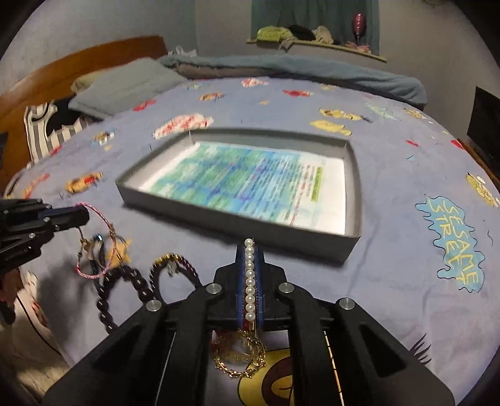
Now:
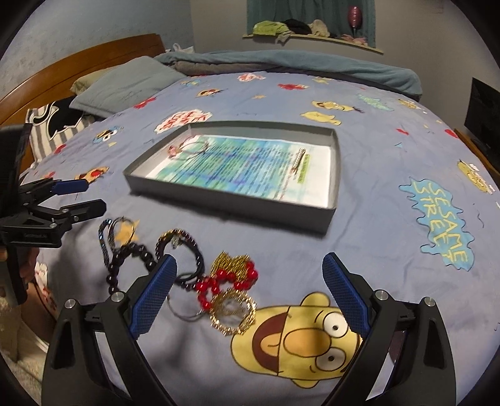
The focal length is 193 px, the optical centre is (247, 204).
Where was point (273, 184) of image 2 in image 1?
[284, 202]
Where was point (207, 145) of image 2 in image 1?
[209, 153]
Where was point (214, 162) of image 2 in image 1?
[217, 174]
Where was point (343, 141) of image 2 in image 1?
[358, 154]
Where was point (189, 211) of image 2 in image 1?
[187, 232]
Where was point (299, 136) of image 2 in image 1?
[309, 147]
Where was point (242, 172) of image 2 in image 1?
[248, 186]
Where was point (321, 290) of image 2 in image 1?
hidden
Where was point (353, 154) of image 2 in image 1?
[367, 168]
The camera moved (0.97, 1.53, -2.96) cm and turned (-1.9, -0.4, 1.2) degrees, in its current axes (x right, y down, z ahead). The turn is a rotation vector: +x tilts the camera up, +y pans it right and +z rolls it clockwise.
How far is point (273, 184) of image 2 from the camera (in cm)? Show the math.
Same point in image 1: (284, 202)
Lens distortion: small
Corrected for the turn = (284, 202) rotated by (1.9, 0.4, -1.2) degrees = (285, 195)
Disparity in x = 285 - 273 = 12 px
Pixels from centre = 285 - 247 = 38 px
Depth = (focal length * move right - pixels from centre * move ahead) / disparity = (193 * 0.97 - 38 * (-2.96)) / 12 = (187.21 - (-112.48)) / 12 = 299.69 / 12 = 25.0 cm
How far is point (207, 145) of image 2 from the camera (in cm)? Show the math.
Same point in image 1: (209, 153)
Lens distortion: small
Corrected for the turn = (209, 153) rotated by (1.9, 0.4, -1.2) degrees = (209, 147)
Disparity in x = 209 - 207 = 2 px, too small to triangulate
Depth by eye: about 34.9 cm
